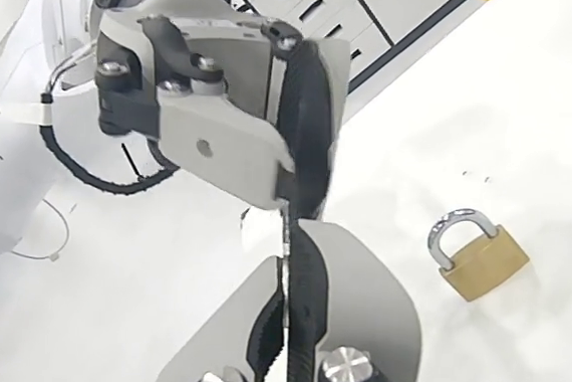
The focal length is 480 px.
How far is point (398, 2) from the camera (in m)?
2.06
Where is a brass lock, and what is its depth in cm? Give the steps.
Position in the image: (492, 257)
Edge pixels: (441, 275), (501, 227)
Size in the image = sqrt((501 - 441)^2 + (275 - 227)^2) = 77 px
Physical size ≈ 4.3 cm
Distance from the camera = focal length * physical size / size in the image = 480 * 4.3 / 77 = 26.8 cm
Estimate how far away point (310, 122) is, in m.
0.14
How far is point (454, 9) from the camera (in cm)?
209.7
